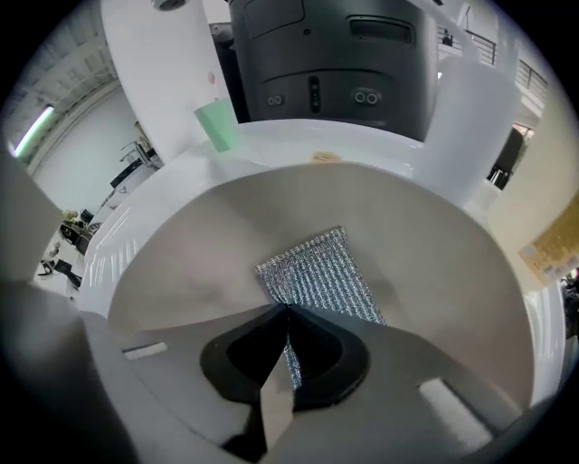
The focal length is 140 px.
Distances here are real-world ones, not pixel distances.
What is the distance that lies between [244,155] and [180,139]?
244 mm

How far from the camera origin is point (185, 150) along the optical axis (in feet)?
0.92

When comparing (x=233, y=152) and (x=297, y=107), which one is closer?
(x=233, y=152)

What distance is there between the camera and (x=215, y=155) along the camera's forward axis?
0.803ft

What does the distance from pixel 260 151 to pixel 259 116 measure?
30.5 centimetres

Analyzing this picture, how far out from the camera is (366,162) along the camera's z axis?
13.0cm

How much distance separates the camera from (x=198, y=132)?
279mm

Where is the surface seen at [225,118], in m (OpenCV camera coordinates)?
(-0.119, -0.214, 0.191)

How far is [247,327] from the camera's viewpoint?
6.6cm

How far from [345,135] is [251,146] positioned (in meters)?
0.15

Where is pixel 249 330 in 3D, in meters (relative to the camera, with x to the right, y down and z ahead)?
(-0.022, 0.052, 0.064)

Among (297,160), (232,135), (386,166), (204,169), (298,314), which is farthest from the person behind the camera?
(204,169)

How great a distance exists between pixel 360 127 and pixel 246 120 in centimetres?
42.4

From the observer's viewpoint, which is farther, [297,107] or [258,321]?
[297,107]

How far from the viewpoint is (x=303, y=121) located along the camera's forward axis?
0.18 meters

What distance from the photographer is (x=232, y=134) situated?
222 mm

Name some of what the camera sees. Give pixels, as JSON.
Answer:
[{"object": "silvery mesh scrubber", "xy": [317, 277]}]

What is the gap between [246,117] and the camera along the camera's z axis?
1.209 feet
